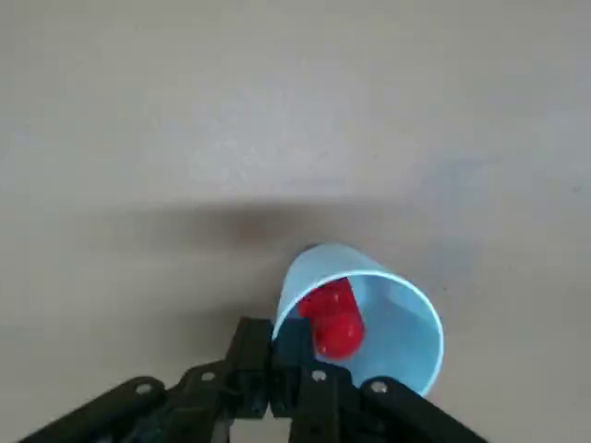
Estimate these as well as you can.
**Question:** does the camera sit more than 400 mm from pixel x=535, y=381
**Answer:** No.

**Question:** Compute the norm of the vector from pixel x=535, y=381 to pixel x=86, y=400. (in mm) Tell me briefly.
**Answer:** Roughly 309 mm.

**Question:** What distance separates pixel x=123, y=343 from pixel x=307, y=136? (in mm) Tell me briefly.
**Answer:** 178 mm

**Question:** Need depth of pixel x=490, y=101 from the camera. (in mm) Answer in a sentence.
**Answer:** That's 229 mm.

